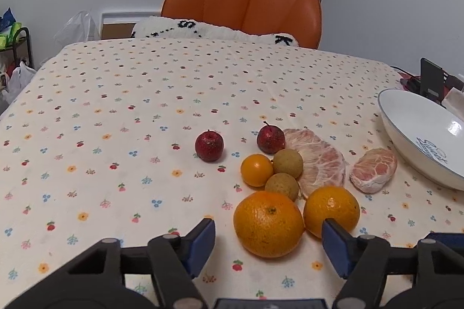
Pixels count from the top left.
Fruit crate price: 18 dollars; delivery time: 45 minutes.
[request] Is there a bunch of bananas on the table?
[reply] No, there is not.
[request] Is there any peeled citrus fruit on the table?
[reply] Yes, there is.
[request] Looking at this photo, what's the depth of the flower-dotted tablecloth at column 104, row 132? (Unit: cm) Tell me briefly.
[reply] Roughly 22 cm from the viewpoint.
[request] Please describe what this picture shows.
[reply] The picture shows a gripper's dark fingers in front of an assortment of whole and peeled fruit on a table with a patterned cloth, with a white bowl to the right and an orange-brown chair behind.
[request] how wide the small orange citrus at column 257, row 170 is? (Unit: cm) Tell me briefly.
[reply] Something like 2 cm.
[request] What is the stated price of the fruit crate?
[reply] 18 dollars
